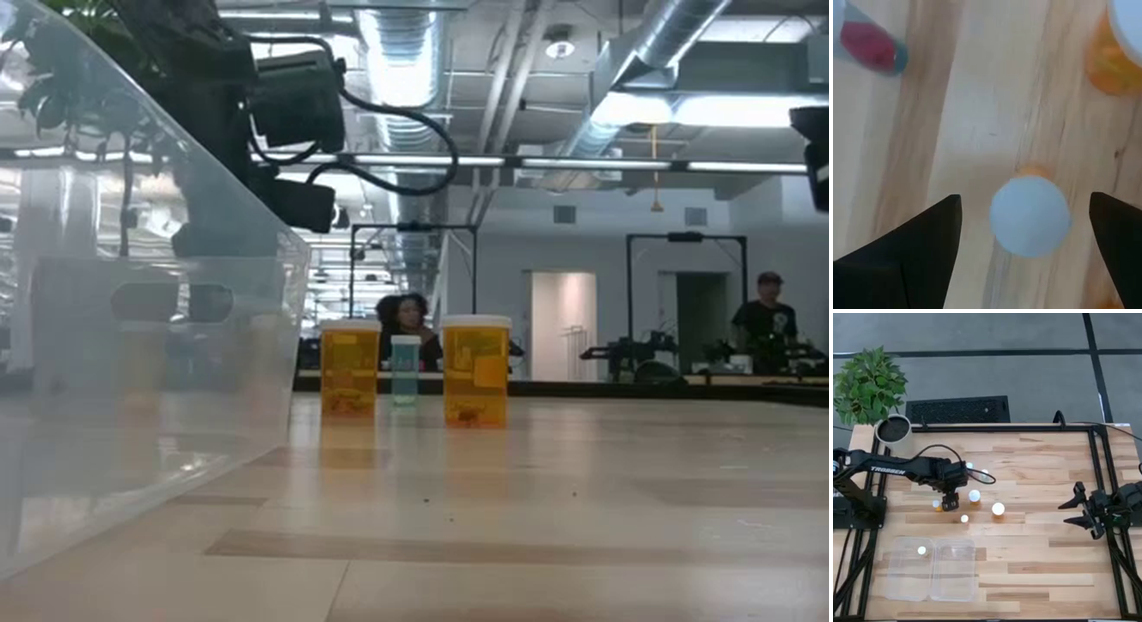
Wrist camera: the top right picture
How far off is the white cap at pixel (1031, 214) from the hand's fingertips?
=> About 1.8cm from the white cap at pixel (1031, 214).
